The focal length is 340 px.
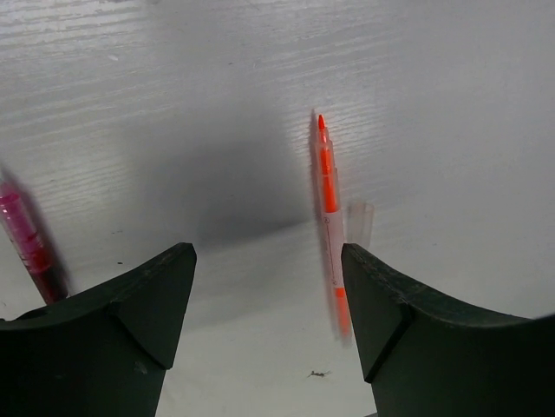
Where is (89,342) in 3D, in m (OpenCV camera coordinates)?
(-0.041, 0.027, 0.071)

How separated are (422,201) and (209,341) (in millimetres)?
142

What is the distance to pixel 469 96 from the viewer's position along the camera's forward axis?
0.515 ft

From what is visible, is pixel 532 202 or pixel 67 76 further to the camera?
pixel 532 202

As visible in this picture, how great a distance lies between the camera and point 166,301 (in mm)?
117

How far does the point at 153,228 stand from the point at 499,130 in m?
0.176

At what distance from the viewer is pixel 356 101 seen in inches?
5.76

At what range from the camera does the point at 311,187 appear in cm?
16.1

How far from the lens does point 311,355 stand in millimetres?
219

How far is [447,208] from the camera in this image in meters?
0.186

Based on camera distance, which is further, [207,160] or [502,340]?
[207,160]

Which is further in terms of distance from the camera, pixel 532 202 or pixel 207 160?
pixel 532 202

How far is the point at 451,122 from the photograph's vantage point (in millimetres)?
161

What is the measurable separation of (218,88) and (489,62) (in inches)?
4.78

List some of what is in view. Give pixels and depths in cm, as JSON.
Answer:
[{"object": "maroon pen", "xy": [30, 243], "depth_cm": 13.8}, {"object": "pale translucent cap", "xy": [360, 224], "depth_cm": 17.7}, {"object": "orange-red pen", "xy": [329, 226], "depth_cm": 17.0}]

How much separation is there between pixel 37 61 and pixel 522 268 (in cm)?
28.3

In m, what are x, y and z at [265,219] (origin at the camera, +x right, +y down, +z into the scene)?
(-0.007, 0.003, 0.164)

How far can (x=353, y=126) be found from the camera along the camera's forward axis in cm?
15.1
